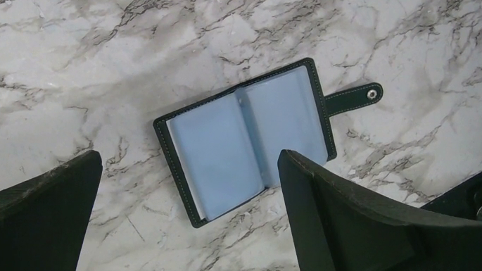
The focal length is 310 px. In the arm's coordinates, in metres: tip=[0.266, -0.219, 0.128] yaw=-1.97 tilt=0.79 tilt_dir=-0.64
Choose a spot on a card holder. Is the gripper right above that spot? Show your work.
Card holder: pixel (224, 136)
Spot straight below the gripper: (167, 129)
Error right in the picture ≈ 0.049 m
Error up in the picture ≈ -0.009 m
Picture right, in the arm's axes = (cos(yaw), sin(yaw)) = (cos(-1.97), sin(-1.97)) = (-0.389, -0.921)
Picture up, in the arm's axes = (-sin(yaw), cos(yaw)) = (0.921, -0.389)
Move = error right * picture right + error up * picture up = 0.049 * (-0.389, -0.921) + (-0.009) * (0.921, -0.389) = (-0.027, -0.042) m
Target = tip + move = (0.266, -0.219) + (-0.027, -0.042) = (0.239, -0.261) m
Length of the move = sqrt((-0.027)^2 + (-0.042)^2) = 0.050 m
Lined up (within 0.02 m)? 0.050 >= 0.02, so no
